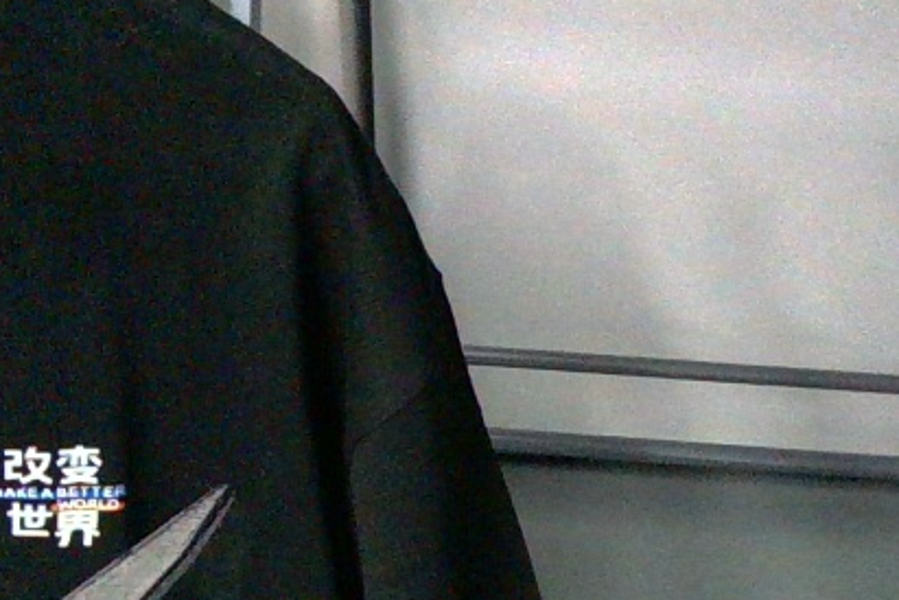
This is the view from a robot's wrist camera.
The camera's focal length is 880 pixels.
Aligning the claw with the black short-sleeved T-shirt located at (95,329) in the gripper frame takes 0.160 m left and 0.080 m down.
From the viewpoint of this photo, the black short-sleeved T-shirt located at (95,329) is 0.314 m away.
